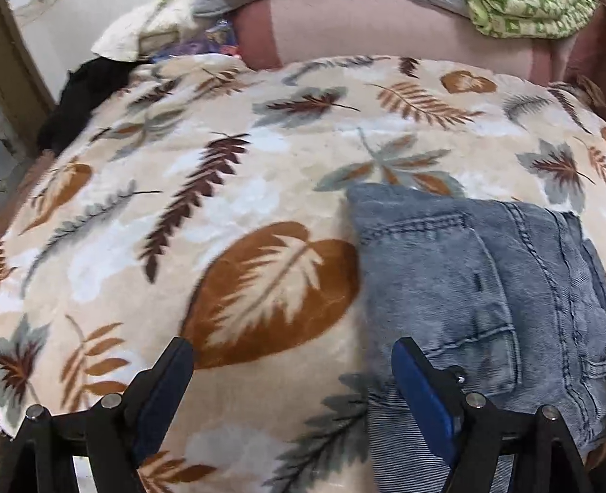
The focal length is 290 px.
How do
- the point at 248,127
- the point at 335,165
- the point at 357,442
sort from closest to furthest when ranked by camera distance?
the point at 357,442, the point at 335,165, the point at 248,127

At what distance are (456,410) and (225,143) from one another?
0.370 metres

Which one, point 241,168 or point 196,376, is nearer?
point 196,376

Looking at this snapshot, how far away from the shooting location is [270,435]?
6.15 inches

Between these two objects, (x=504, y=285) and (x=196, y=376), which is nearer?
(x=504, y=285)

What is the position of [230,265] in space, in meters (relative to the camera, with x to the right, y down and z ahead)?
(-0.060, 0.016, 0.235)

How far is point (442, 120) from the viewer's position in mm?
348

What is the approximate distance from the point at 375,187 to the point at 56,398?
1.141 ft

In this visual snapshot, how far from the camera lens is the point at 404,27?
47.3 centimetres

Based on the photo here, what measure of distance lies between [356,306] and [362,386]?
0.058 meters

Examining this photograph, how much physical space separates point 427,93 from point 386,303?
0.403 metres

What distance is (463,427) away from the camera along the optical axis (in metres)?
0.060

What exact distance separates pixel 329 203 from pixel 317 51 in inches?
18.43

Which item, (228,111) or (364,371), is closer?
(364,371)

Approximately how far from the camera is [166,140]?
14.88 inches

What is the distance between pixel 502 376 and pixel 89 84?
0.873 meters

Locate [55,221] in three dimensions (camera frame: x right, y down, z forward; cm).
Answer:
(-35.5, -4.3, 30.8)

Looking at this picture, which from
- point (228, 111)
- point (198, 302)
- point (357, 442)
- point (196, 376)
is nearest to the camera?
point (357, 442)

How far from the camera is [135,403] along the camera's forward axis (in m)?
0.065

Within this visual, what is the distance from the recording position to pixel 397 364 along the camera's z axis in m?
0.104

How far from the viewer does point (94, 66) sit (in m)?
0.495

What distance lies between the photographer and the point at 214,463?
0.148 meters

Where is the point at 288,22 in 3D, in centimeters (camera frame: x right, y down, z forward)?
(-2.4, -48.5, 49.6)
